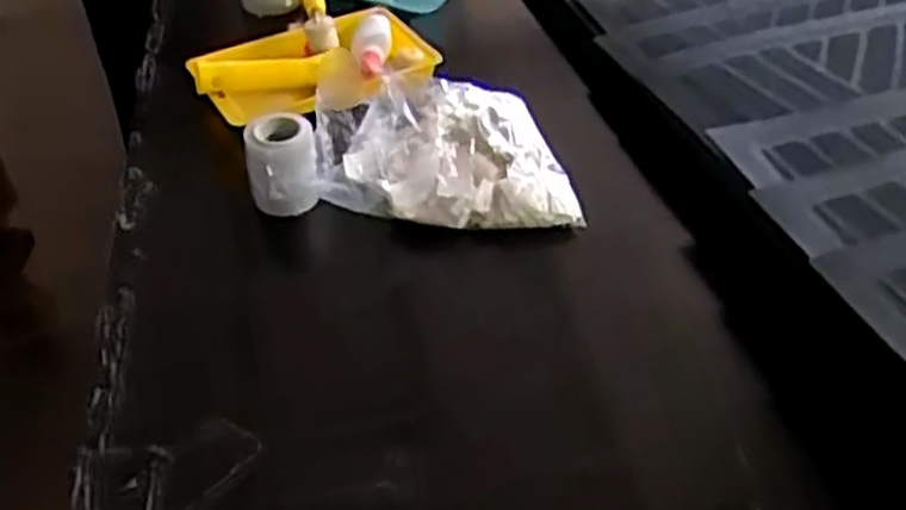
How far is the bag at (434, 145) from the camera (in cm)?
75.2
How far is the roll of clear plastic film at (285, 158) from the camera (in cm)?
72.3
